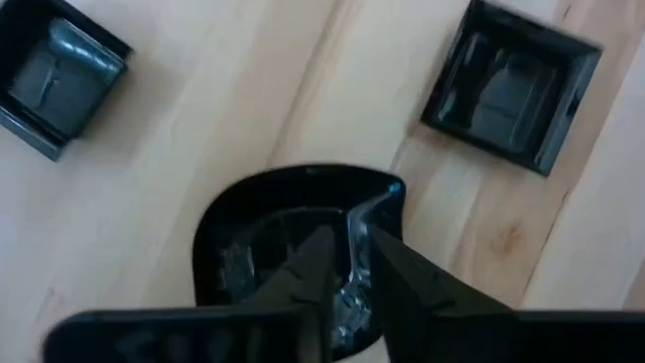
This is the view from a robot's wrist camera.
- Estimate the distance from the camera to the rounded black dish at column 272, row 237.
- 13.9 cm
- Estimate the distance from the camera to point column 238, row 245.
- 13.8 cm
- Estimate the distance from the camera to point column 615, row 54.
- 15.2 cm
- Estimate the distance from the camera to point column 137, row 246.
- 15.8 cm
- Estimate the distance from the camera to point column 174, row 190.
- 15.7 cm
- Estimate the distance from the camera to point column 55, row 87.
- 14.7 cm
- Distance of the rounded black dish at column 272, row 237 relative to point column 28, row 284?
- 12.8 cm
